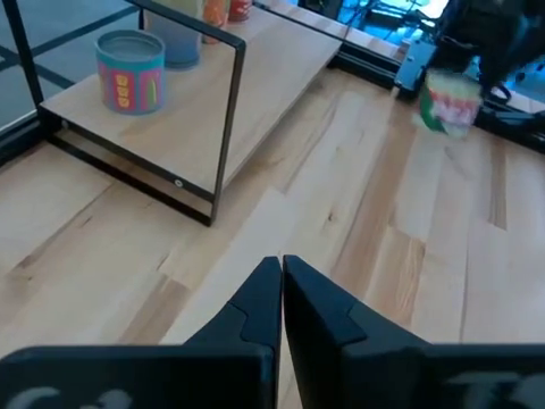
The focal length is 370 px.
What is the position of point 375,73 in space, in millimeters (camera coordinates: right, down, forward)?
(166, -214, 614)

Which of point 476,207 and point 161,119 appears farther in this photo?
point 476,207

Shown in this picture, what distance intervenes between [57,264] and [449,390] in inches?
12.46

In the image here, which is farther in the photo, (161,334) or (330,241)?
(330,241)

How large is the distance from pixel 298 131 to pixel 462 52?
27.8 centimetres

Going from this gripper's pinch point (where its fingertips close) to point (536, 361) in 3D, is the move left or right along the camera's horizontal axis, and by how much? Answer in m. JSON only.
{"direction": "right", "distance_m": 0.023}

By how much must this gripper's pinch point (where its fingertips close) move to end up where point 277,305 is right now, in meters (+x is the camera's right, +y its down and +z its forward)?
(-0.001, 0.000, -0.036)

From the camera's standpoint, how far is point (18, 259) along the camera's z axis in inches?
11.06

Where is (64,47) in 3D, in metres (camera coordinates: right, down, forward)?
(-1.174, -0.886, 1.985)

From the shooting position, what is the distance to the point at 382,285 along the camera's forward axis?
352 millimetres

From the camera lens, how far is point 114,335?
262mm

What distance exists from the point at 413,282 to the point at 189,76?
332 millimetres

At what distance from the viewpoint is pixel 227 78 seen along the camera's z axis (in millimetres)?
443

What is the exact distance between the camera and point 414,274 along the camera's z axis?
371 mm

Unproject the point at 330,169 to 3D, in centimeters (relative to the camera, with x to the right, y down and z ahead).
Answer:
(6.9, -4.1, 44.8)

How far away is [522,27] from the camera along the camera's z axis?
0.365m

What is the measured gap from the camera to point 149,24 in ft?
1.280

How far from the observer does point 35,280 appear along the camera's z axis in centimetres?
27.4

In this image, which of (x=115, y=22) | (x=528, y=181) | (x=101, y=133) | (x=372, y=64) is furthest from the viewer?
(x=115, y=22)

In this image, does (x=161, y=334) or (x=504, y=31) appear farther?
(x=504, y=31)

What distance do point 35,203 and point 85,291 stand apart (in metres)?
0.105

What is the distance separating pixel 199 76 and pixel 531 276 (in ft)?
1.407

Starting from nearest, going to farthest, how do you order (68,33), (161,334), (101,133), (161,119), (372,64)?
(161,334)
(101,133)
(161,119)
(372,64)
(68,33)

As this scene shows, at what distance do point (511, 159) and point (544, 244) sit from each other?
16.1cm

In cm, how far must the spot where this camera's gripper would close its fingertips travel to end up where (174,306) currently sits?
20.6

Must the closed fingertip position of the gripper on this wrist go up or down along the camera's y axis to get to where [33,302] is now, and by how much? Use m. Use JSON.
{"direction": "down", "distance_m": 0.054}

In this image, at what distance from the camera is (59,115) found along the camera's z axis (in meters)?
0.337
